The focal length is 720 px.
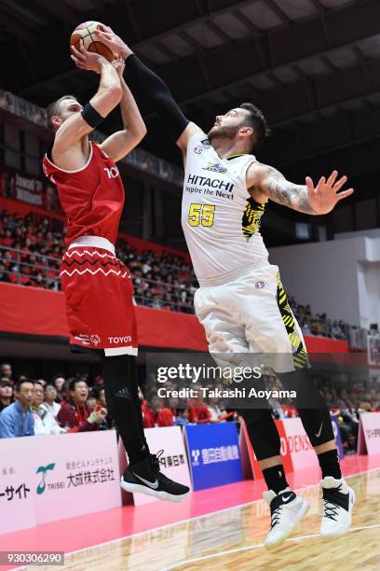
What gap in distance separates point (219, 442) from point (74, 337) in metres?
8.41

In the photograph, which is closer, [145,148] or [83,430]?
[83,430]

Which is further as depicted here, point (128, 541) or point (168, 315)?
point (168, 315)

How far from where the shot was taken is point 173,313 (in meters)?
19.6

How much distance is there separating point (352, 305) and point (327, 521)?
29.3 m

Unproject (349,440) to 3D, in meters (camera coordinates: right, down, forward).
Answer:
(3.97, 3.86, 18.03)

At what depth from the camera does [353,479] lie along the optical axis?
12.4 metres

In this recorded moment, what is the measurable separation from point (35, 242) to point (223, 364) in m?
15.7

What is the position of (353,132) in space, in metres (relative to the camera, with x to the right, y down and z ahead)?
(6.33, -5.90, 28.06)

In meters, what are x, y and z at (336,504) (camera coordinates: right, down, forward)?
(0.85, 1.27, 4.20)

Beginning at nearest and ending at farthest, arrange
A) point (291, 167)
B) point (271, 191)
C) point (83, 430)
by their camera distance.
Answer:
point (271, 191), point (83, 430), point (291, 167)

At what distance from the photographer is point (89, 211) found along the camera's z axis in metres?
4.18

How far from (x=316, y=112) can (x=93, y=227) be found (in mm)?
22795

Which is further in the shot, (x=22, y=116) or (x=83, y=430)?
(x=22, y=116)

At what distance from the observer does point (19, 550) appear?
6.58m

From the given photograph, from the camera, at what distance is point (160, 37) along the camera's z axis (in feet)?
59.9

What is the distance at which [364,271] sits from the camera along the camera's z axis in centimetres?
3378

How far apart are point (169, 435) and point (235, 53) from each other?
13997 mm

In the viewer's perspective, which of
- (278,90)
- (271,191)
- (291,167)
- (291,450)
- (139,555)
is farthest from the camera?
(291,167)

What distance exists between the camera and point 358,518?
8.20 metres

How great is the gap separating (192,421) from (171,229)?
1583cm

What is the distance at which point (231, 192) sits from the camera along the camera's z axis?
428cm

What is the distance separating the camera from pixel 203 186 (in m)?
4.38
